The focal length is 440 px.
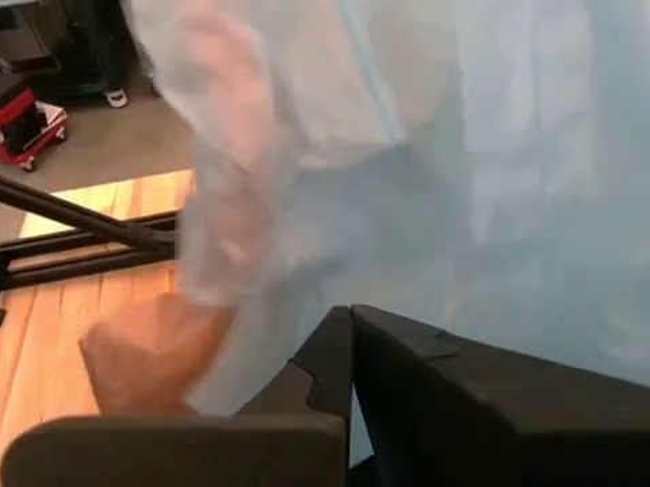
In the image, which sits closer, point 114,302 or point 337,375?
point 337,375

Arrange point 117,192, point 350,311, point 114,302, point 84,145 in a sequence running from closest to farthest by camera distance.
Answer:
point 350,311 < point 114,302 < point 117,192 < point 84,145

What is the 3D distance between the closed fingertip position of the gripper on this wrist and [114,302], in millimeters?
516

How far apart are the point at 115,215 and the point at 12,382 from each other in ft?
0.857

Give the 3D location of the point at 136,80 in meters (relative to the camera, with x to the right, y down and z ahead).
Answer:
(-1.047, -0.903, 2.375)

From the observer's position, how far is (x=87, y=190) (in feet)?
2.255

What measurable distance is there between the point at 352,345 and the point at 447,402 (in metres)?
0.028

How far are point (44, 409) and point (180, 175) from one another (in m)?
0.383

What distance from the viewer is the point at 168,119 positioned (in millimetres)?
2113

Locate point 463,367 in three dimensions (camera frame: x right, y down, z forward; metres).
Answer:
(0.018, 0.016, 0.058)

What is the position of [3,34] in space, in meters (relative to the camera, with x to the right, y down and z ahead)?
(-1.508, -0.981, 1.976)

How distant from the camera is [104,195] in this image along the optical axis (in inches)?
26.60

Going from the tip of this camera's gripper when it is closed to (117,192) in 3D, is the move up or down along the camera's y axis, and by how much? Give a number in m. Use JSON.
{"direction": "up", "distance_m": 0.100}

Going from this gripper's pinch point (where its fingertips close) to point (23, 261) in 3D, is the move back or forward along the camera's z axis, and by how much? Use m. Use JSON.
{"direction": "forward", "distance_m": 0.468}

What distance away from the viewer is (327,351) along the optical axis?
0.258 feet

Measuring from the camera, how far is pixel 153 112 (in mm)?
2156

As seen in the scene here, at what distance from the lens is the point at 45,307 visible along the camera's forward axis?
54.3 centimetres

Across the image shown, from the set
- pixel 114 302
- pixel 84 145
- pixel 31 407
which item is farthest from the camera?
pixel 84 145

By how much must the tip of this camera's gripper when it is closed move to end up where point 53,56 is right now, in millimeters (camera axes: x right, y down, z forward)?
(-1368, -960, 2017)

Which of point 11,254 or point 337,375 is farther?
point 11,254

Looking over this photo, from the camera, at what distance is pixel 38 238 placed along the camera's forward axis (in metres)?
0.593

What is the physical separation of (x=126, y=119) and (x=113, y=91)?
0.203m

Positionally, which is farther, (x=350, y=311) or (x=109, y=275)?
(x=109, y=275)

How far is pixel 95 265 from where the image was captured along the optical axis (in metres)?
0.570

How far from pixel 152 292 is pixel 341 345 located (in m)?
0.522

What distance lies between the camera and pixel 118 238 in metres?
0.535
